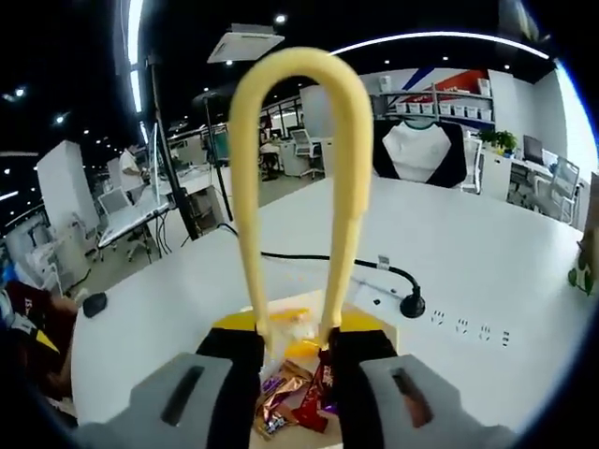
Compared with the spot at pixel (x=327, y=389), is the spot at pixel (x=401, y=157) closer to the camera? no
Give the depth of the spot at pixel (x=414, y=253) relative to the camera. roughly 32 cm
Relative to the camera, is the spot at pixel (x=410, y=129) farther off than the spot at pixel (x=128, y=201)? no
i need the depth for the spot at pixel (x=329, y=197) roughly 64 cm
